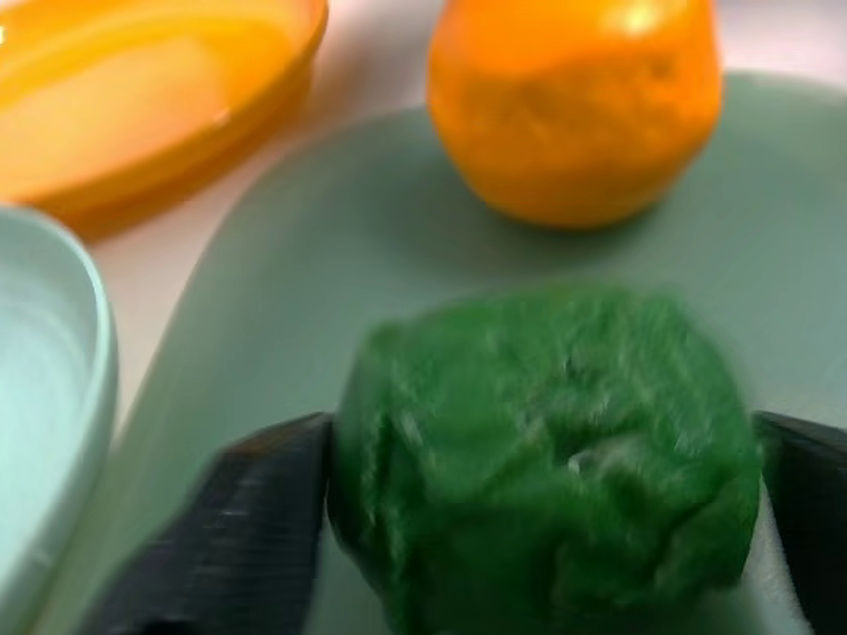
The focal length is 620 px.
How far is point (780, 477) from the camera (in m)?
0.089
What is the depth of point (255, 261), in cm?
17.9
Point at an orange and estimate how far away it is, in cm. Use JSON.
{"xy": [574, 109], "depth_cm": 12.8}
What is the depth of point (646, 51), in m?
0.123
